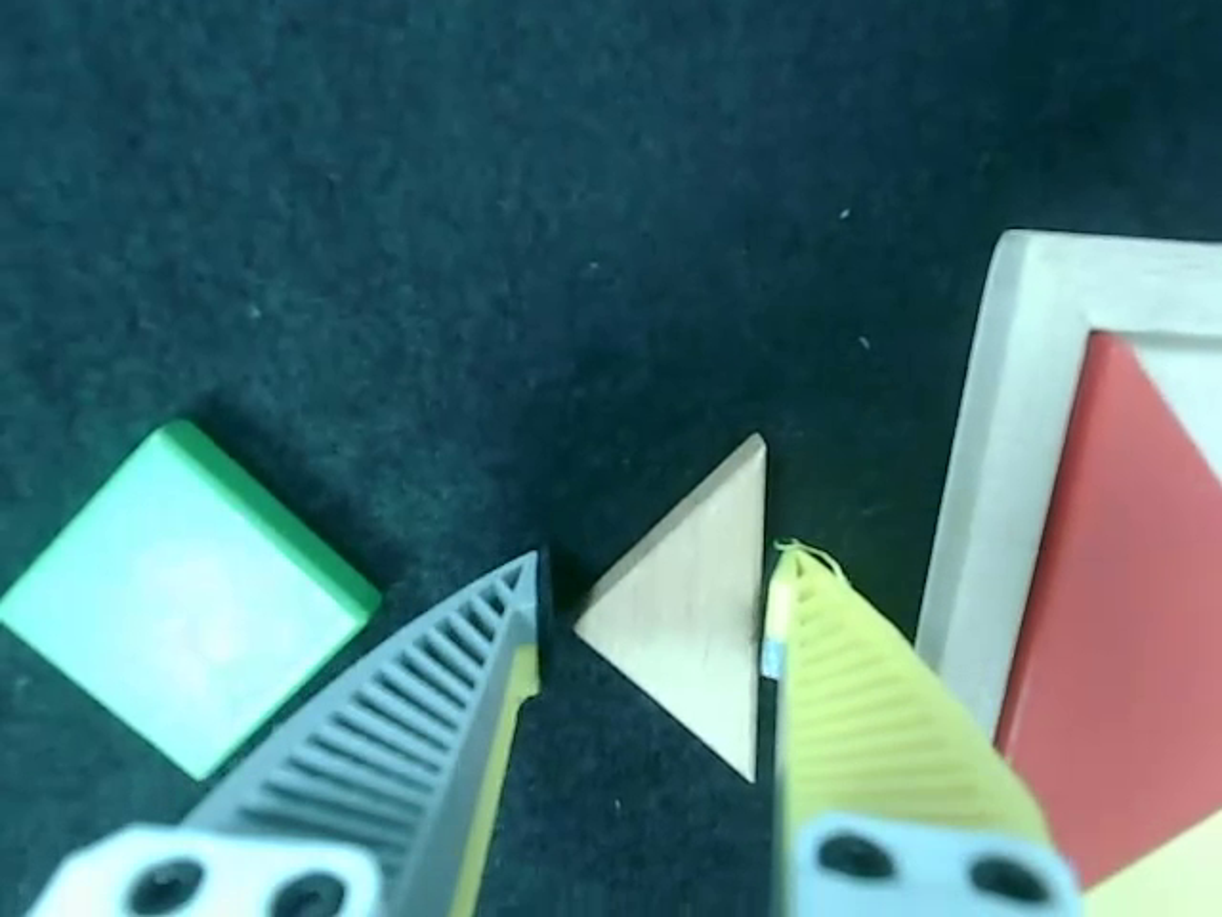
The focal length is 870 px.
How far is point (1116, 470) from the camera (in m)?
0.104
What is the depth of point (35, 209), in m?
0.105
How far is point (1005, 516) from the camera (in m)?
0.106
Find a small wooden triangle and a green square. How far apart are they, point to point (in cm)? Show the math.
Small wooden triangle: pixel (682, 602), depth ≈ 11.5 cm
Green square: pixel (182, 595), depth ≈ 10.8 cm
Gap across the image ≈ 6.3 cm
Depth gap = 11.5 - 10.8 = 0.7 cm
Distance = √(gap across the image² + depth gap²) = √(6.3² + 0.7²) = 6.3 cm
